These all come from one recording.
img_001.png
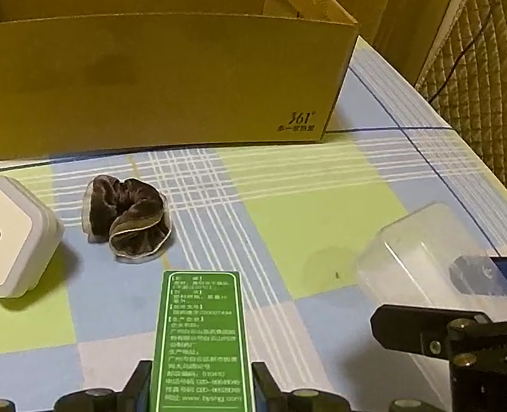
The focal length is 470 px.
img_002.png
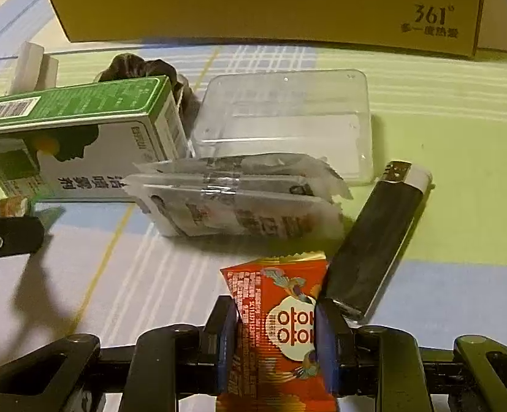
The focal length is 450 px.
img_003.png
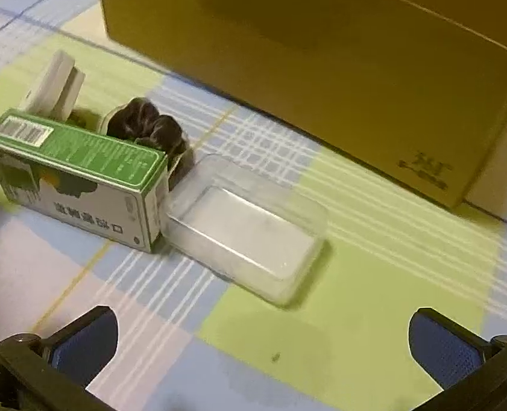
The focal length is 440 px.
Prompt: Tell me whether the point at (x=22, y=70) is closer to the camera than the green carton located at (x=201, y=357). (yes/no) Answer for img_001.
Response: no

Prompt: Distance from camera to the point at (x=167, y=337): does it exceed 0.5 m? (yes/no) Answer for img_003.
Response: no

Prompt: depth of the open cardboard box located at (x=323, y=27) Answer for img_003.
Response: 0.249 m

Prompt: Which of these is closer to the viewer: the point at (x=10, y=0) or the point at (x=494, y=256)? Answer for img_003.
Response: the point at (x=494, y=256)

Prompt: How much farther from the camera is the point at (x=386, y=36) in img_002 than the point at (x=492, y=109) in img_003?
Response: 0.056 m

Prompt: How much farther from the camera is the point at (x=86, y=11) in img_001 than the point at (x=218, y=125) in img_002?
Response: 0.222 m

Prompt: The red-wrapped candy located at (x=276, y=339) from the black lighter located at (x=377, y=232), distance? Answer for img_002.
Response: 0.075 m

